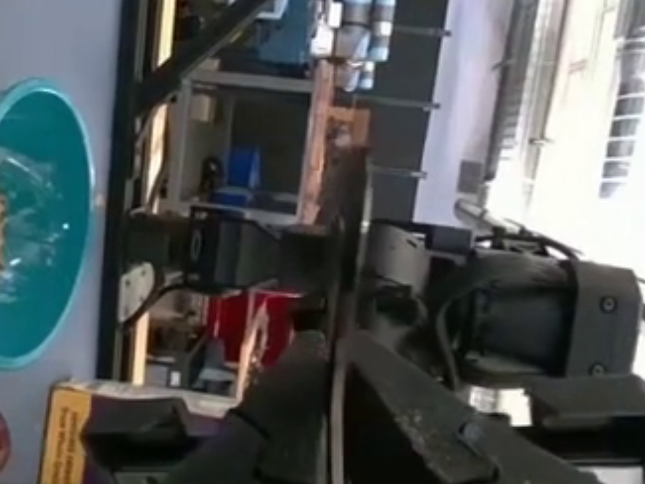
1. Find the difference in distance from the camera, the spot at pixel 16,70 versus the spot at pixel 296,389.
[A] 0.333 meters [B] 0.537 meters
A
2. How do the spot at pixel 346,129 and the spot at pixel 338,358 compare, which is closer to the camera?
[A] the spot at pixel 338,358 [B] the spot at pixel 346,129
A
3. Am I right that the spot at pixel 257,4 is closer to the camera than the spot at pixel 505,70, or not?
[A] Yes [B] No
A
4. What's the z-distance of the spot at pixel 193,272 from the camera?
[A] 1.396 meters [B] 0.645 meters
B
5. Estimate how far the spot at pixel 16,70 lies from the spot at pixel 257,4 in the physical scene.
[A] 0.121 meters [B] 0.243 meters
B
